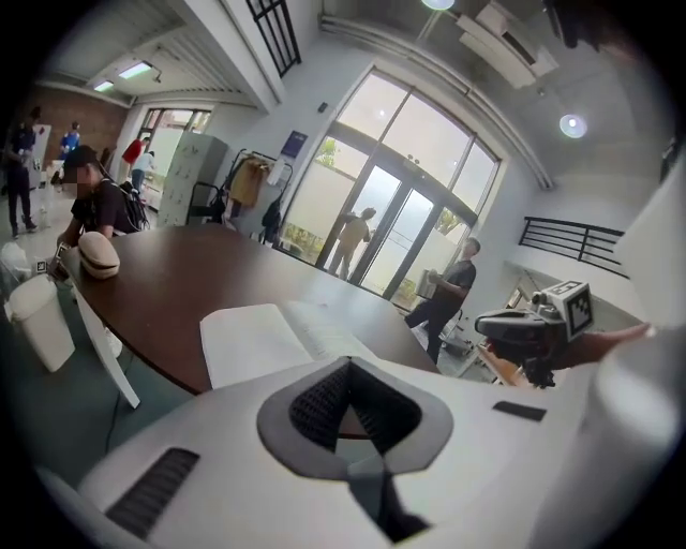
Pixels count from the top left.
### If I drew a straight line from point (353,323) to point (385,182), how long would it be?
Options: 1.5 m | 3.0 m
3.0 m

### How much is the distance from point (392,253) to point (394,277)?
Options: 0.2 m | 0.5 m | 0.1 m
0.5 m

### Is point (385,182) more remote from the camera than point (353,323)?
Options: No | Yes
Yes

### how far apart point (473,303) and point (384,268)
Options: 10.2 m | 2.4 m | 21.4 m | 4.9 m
2.4 m

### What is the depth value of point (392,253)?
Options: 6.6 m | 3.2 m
3.2 m

